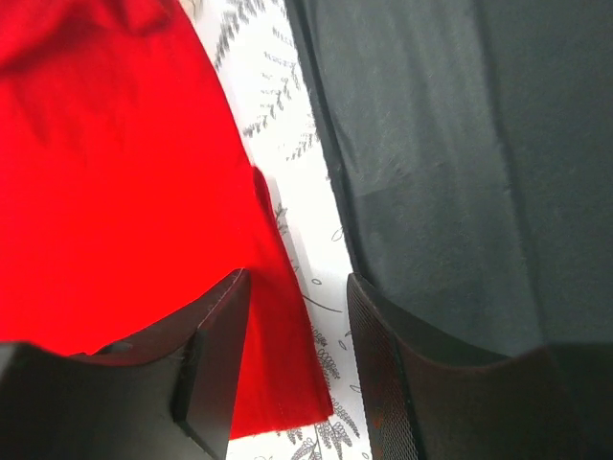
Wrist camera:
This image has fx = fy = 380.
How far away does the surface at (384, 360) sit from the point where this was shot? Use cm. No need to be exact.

8 centimetres

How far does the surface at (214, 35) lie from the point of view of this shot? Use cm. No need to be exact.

15 centimetres

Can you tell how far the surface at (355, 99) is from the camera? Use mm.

150 millimetres

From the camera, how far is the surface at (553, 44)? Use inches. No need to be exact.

6 inches

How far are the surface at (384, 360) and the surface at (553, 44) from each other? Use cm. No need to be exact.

14 centimetres

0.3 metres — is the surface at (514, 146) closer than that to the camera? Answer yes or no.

yes

